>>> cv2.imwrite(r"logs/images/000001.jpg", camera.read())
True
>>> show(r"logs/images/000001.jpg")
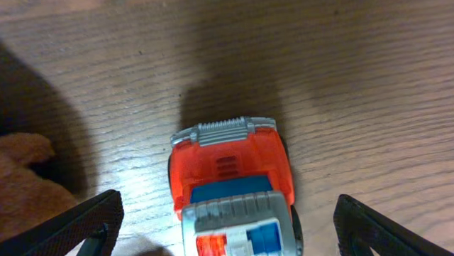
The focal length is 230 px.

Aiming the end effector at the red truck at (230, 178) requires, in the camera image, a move up.
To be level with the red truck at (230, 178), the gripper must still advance 0.8 cm.
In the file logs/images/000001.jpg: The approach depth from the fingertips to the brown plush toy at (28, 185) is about 2.2 cm.
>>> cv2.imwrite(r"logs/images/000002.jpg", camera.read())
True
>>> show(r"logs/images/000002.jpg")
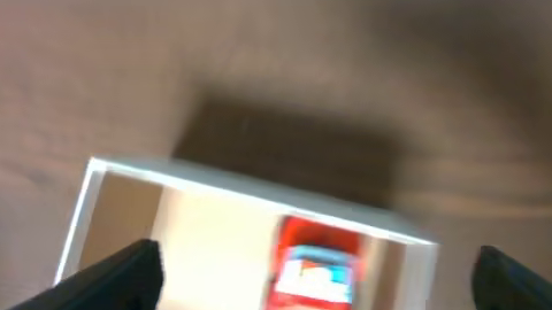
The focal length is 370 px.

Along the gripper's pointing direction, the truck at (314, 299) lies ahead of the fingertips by 9.4 cm.
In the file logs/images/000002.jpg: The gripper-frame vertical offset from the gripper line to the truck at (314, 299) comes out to 11.3 cm down.
